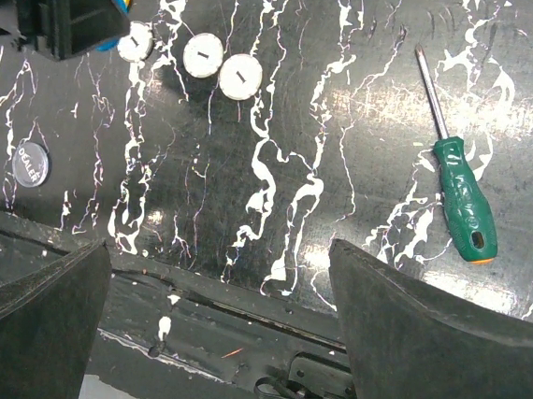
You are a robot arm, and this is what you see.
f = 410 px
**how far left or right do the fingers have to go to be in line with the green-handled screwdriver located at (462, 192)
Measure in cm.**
Right by 16 cm.

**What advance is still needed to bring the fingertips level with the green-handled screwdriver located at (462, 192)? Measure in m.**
0.09 m.

